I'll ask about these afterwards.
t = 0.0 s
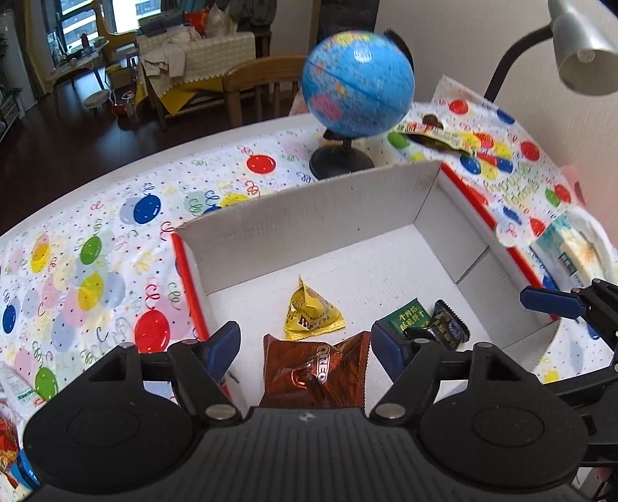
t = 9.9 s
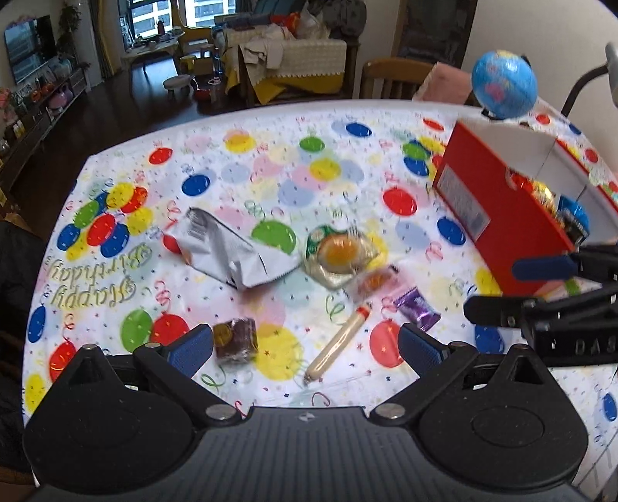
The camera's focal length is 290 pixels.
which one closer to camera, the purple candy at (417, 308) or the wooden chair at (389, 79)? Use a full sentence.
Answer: Of the purple candy at (417, 308) and the wooden chair at (389, 79), the lower depth value goes to the purple candy.
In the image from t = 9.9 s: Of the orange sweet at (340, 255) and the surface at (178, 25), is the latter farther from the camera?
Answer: yep
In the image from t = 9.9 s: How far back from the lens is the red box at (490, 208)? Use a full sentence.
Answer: The camera is separated from the red box at (490, 208) by 10.8 in.
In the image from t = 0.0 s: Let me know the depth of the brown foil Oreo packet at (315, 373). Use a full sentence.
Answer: The z-distance from the camera to the brown foil Oreo packet at (315, 373) is 8.2 in.
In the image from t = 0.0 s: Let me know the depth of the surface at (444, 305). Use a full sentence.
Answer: The surface at (444, 305) appears at a camera distance of 10.8 in.
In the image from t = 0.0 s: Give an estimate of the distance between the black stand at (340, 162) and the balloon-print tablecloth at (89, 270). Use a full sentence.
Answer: The 3D distance between the black stand at (340, 162) and the balloon-print tablecloth at (89, 270) comes to 14.9 in.
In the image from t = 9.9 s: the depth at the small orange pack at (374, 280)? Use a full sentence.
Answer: The estimated depth of the small orange pack at (374, 280) from the camera is 10.7 in.
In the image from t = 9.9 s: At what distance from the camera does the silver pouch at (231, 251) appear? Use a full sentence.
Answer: The camera sees the silver pouch at (231, 251) at a depth of 9.9 in.
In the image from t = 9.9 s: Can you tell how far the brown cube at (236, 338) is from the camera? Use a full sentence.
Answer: The estimated depth of the brown cube at (236, 338) from the camera is 8.3 in.
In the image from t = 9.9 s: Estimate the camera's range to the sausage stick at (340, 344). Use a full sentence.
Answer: The z-distance from the camera to the sausage stick at (340, 344) is 9.2 in.
